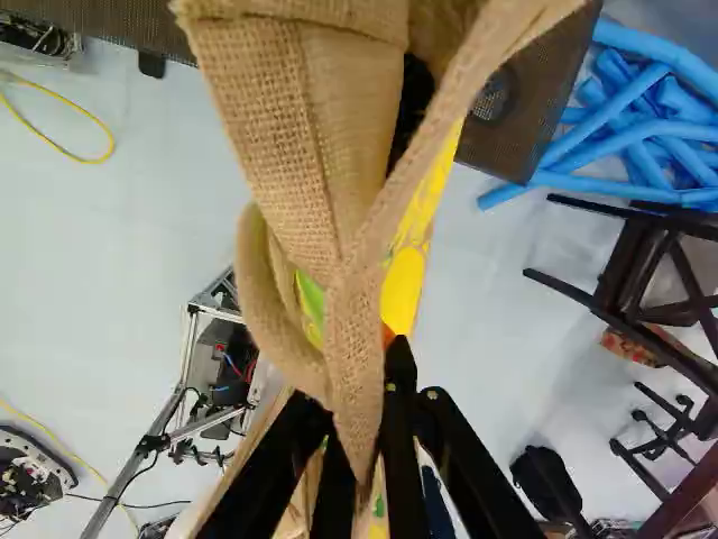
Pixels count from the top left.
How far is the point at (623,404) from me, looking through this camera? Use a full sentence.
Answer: The point at (623,404) is at a depth of 183 cm.
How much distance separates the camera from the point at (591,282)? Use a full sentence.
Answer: From the viewpoint of this photo, the point at (591,282) is 139 cm away.
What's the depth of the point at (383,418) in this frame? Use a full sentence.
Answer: Along the camera's viewing axis, the point at (383,418) is 11 cm out.
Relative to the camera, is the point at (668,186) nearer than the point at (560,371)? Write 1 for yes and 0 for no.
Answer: 1
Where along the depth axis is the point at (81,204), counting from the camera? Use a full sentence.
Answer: The estimated depth of the point at (81,204) from the camera is 100 cm.
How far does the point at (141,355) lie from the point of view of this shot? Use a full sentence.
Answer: In camera coordinates, the point at (141,355) has a depth of 126 cm.
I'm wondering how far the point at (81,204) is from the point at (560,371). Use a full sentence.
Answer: The distance from the point at (560,371) to the point at (81,204) is 251 cm.
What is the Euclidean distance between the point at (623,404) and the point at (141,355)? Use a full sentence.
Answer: The point at (141,355) lies at a distance from the point at (623,404) of about 297 cm.
